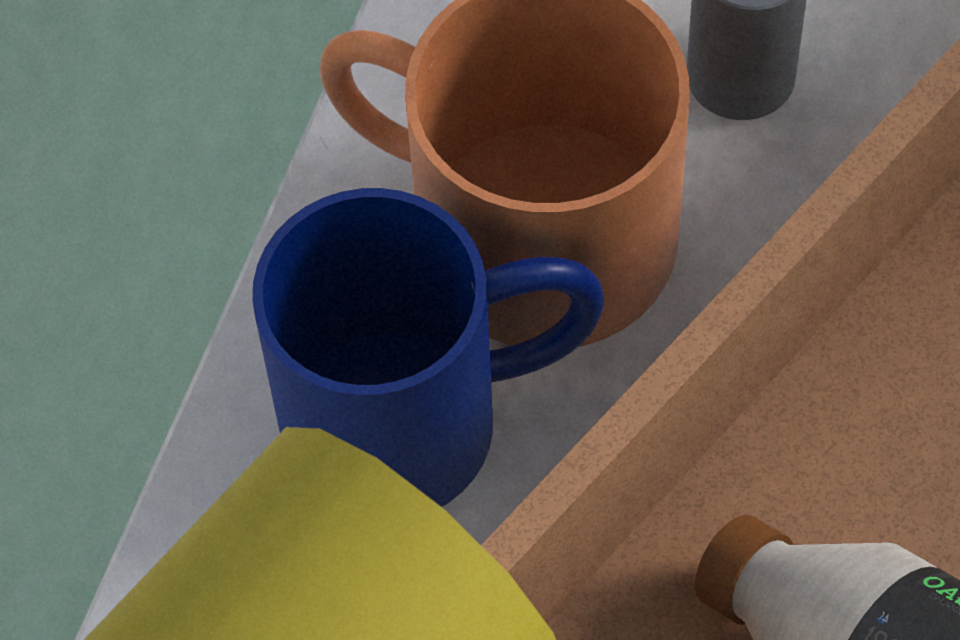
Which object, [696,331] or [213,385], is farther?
[213,385]

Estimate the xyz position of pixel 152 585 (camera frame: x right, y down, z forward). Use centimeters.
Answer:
(-5.8, 4.7, 49.2)

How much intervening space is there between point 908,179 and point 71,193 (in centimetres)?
58.8

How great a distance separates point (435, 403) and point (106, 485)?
772mm

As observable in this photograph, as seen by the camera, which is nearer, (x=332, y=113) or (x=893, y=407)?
(x=893, y=407)

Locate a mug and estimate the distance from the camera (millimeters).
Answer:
(540, 140), 914 millimeters

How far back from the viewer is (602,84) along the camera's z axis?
886mm

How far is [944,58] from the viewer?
2.758 ft

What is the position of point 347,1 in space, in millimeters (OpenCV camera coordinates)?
(-83, -199, 1725)

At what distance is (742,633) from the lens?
2.735 feet

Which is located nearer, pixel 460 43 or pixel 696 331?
pixel 696 331

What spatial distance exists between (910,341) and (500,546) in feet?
0.583

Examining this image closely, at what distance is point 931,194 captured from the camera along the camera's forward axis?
889mm

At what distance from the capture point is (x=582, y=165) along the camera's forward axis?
909mm

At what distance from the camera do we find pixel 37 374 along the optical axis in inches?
53.96

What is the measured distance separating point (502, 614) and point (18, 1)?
0.769 metres

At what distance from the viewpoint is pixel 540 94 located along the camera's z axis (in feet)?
2.951

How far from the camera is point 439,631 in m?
0.478
